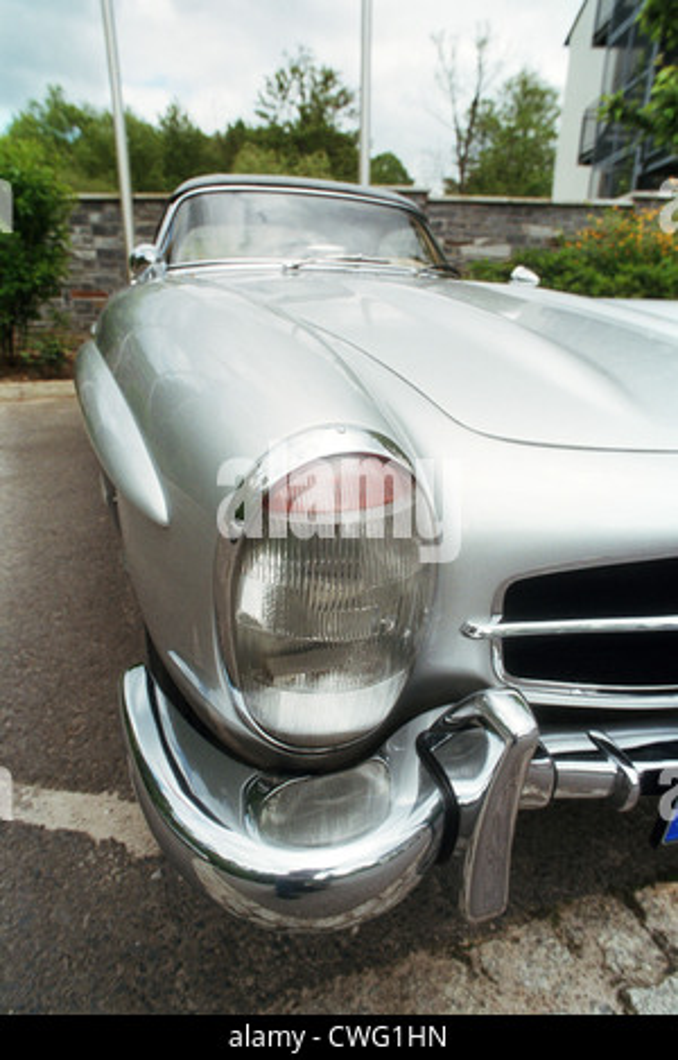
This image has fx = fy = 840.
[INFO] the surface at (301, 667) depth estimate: 1735 mm
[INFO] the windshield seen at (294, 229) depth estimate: 3697 mm
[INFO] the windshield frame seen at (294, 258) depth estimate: 3600 mm
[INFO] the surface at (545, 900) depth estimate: 2187 mm
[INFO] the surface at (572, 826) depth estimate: 2374 mm
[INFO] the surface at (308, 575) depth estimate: 1707 mm
